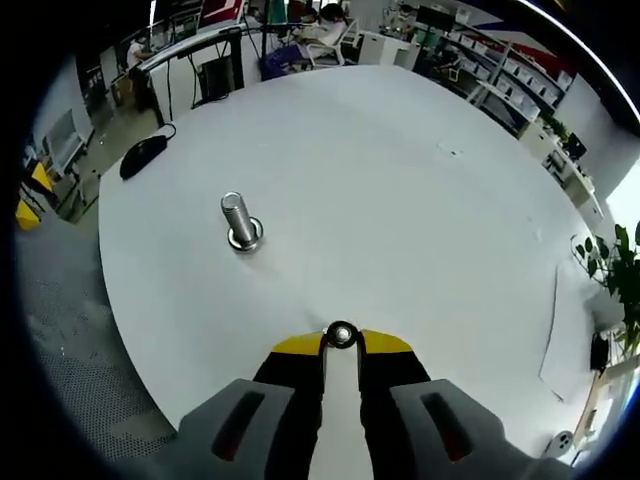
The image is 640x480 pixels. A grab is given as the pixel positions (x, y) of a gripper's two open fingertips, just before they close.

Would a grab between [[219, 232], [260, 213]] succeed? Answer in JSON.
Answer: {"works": true}

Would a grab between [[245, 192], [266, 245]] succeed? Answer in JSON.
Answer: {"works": true}

